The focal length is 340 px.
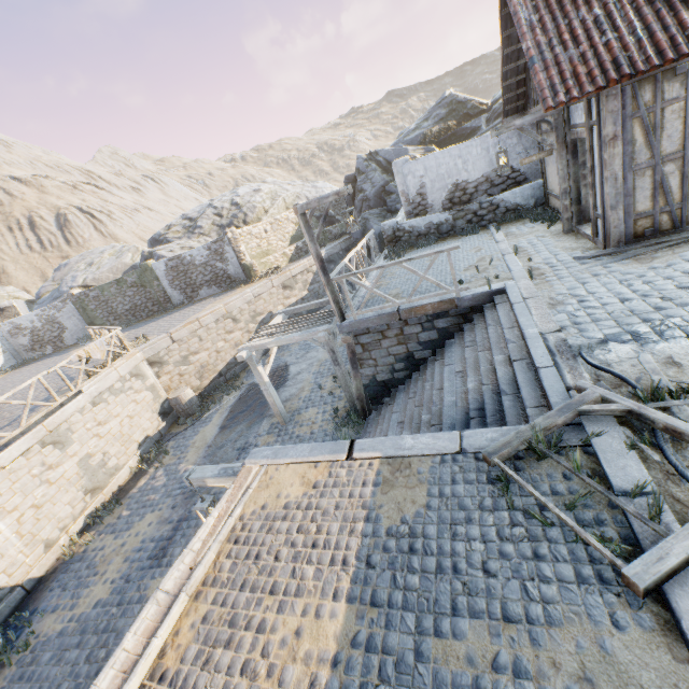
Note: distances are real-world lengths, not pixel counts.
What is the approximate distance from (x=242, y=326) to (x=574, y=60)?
15.5 meters

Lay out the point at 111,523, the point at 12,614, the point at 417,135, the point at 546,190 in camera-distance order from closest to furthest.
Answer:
the point at 12,614
the point at 111,523
the point at 546,190
the point at 417,135

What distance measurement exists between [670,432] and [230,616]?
4.28m

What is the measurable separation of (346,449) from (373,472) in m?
0.59

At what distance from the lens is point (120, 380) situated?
13203 mm

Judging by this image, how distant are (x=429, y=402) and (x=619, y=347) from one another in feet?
11.4

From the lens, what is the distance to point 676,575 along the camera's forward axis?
2238 mm

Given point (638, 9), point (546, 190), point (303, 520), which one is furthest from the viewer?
point (546, 190)

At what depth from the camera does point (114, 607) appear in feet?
25.0

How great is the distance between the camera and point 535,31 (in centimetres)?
664

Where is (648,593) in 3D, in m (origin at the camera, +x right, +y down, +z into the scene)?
(1.93, 1.59, 2.19)

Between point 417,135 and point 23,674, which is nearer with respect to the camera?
point 23,674

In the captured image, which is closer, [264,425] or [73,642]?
[73,642]

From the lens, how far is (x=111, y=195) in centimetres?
5925

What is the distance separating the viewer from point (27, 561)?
912cm

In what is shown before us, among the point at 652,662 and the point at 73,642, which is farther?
the point at 73,642

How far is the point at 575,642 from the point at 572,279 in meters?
6.13

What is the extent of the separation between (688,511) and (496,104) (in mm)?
28450

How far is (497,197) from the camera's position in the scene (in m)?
12.2

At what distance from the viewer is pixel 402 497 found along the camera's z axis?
360 cm

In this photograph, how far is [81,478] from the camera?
35.9 ft

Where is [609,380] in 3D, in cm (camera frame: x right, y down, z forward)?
(308, 42, 400)

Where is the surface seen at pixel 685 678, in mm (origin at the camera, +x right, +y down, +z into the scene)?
(1891, 1855, 1912)
